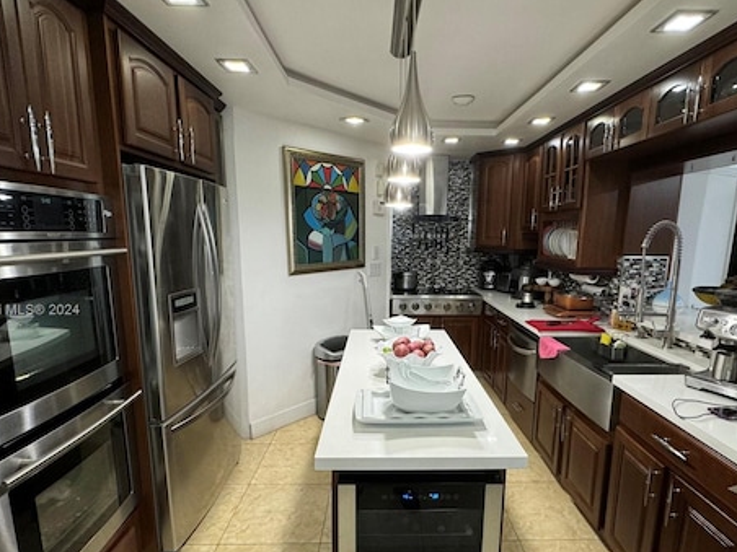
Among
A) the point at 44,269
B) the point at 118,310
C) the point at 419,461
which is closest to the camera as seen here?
the point at 419,461

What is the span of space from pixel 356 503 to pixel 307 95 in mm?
2339

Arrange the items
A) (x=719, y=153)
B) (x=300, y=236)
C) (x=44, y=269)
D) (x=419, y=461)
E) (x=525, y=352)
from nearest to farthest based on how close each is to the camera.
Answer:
(x=419, y=461)
(x=44, y=269)
(x=719, y=153)
(x=525, y=352)
(x=300, y=236)

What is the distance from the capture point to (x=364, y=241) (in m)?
3.82

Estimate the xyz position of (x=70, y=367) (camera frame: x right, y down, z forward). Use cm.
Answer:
(-102, 32, 144)

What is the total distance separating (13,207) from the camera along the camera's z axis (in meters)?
1.24

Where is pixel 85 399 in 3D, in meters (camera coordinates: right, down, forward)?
(-1.02, 0.46, 1.50)

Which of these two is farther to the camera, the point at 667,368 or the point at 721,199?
the point at 721,199

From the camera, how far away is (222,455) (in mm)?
2300

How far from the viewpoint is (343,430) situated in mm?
1228

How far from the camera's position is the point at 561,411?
2.23 metres

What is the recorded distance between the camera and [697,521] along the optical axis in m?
1.22

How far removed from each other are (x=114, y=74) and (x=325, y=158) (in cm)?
186

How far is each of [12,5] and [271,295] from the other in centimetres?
203

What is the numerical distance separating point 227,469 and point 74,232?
63.2 inches

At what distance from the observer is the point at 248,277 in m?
2.94

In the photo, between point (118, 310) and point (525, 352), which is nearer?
point (118, 310)

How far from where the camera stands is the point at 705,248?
226 cm

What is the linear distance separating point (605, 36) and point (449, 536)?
7.00ft

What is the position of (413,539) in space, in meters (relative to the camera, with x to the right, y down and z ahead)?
(0.14, 0.78, 1.11)

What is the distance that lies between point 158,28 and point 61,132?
0.68 meters

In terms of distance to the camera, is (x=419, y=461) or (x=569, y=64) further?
(x=569, y=64)

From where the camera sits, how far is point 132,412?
175cm
